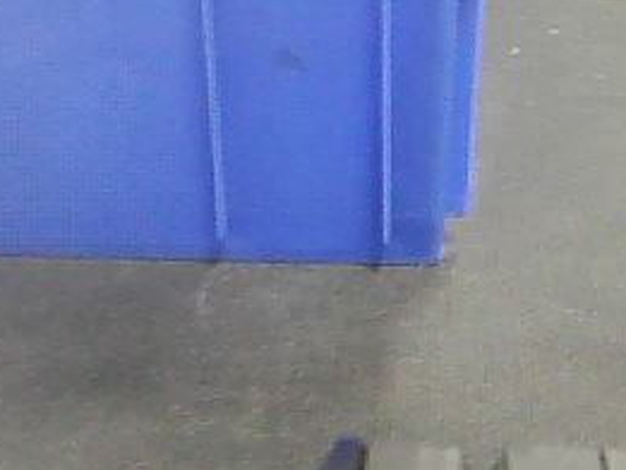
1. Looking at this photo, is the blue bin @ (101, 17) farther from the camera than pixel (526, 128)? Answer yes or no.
No.
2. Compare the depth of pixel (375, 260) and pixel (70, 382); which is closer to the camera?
Pixel (70, 382).
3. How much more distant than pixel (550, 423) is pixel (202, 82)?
0.078 meters.
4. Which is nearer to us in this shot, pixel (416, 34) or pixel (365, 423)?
Pixel (365, 423).
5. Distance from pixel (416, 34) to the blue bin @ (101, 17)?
0.115 meters.
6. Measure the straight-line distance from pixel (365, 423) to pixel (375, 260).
0.121 meters.
